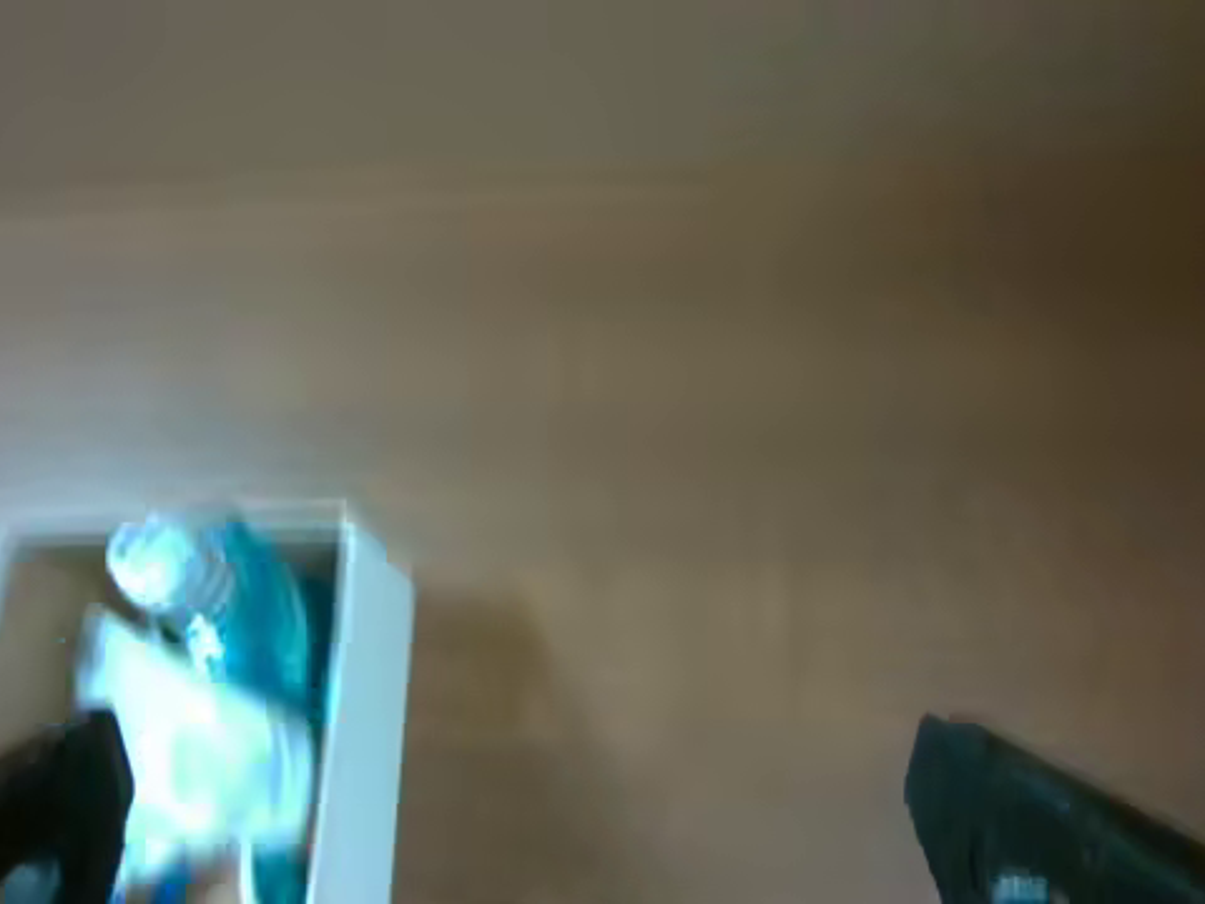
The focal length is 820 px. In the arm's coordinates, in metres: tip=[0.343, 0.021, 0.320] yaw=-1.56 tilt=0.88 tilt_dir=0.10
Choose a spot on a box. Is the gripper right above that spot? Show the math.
Box: at (3, 694)
Where the gripper would land: (613, 821)
Gap right in the image ≈ -0.292 m
Gap up in the image ≈ 0.053 m
Image right, in the arm's axes = (cos(yaw), sin(yaw)) = (cos(-1.56), sin(-1.56)) = (0.011, -1.000)
Image up, in the arm's axes = (-sin(yaw), cos(yaw)) = (1.000, 0.011)
Move = gap right × image right + gap up × image up = -0.292 × (0.011, -1.000) + 0.053 × (1.000, 0.011) = (0.050, 0.293) m
New position = tip + move = (0.343, 0.021) + (0.050, 0.293) = (0.393, 0.314) m
Length of the move = √(0.050² + 0.293²) = 0.297 m
Lined up (within 0.02 m)? 0.297 ≥ 0.02, so no
